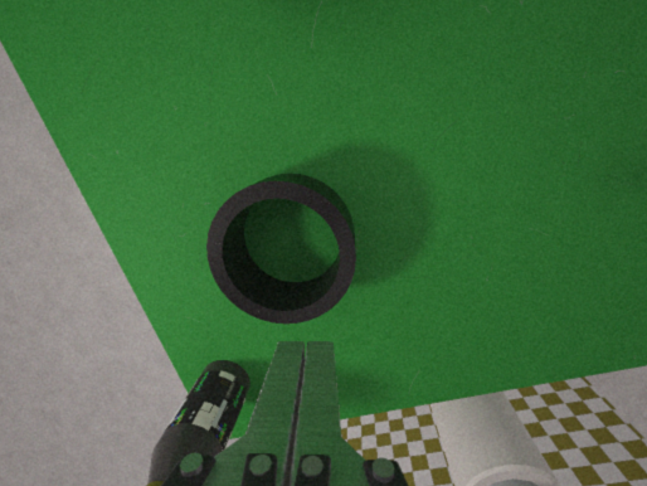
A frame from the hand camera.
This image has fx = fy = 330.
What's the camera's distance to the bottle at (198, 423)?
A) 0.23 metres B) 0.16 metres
A) 0.23 metres
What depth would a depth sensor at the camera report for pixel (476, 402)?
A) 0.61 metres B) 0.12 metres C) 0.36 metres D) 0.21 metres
C) 0.36 metres
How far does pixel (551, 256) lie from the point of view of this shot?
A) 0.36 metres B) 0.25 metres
B) 0.25 metres
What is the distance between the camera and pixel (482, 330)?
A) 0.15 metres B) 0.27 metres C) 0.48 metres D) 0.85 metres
B) 0.27 metres
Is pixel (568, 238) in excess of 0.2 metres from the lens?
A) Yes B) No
A) Yes
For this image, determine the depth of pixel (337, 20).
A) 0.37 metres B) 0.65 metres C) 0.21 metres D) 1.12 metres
C) 0.21 metres
